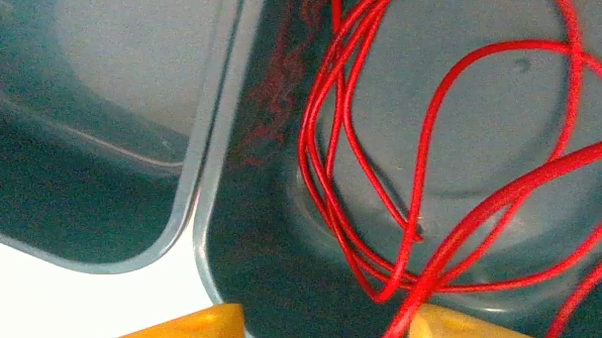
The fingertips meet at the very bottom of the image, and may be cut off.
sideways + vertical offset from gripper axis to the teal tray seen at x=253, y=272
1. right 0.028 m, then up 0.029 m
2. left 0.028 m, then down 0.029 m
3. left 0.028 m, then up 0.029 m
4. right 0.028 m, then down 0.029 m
2.

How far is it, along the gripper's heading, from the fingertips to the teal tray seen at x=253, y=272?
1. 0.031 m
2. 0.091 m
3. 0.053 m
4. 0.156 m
3.

